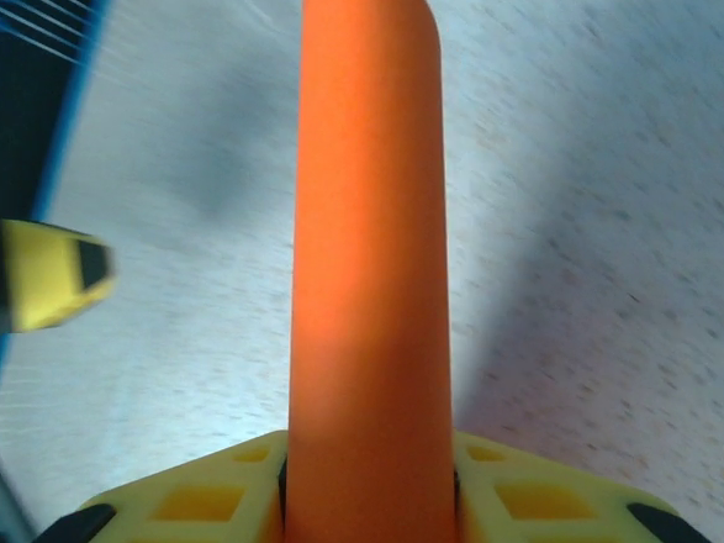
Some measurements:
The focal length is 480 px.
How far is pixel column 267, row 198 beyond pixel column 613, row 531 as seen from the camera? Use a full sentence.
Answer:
The depth gap between pixel column 613, row 531 and the farther pixel column 267, row 198 is 271 millimetres.
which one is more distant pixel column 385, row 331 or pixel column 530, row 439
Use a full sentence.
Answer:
Between pixel column 385, row 331 and pixel column 530, row 439, the object deeper in the scene is pixel column 530, row 439.
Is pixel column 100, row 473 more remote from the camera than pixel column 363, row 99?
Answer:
yes
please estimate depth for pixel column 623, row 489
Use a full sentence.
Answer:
The z-distance from the camera to pixel column 623, row 489 is 66 millimetres.
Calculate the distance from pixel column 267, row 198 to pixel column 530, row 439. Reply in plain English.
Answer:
Straight-line distance, pixel column 267, row 198 to pixel column 530, row 439: 223 millimetres.
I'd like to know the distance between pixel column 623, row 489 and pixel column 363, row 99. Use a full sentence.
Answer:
The straight-line distance between pixel column 623, row 489 and pixel column 363, row 99 is 68 millimetres.
